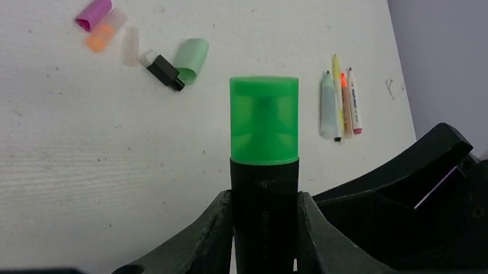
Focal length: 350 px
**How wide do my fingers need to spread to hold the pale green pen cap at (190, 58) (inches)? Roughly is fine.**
about 1 in

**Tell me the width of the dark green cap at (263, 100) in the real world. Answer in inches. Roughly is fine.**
about 1 in

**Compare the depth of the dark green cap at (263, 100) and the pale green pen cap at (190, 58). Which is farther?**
the pale green pen cap

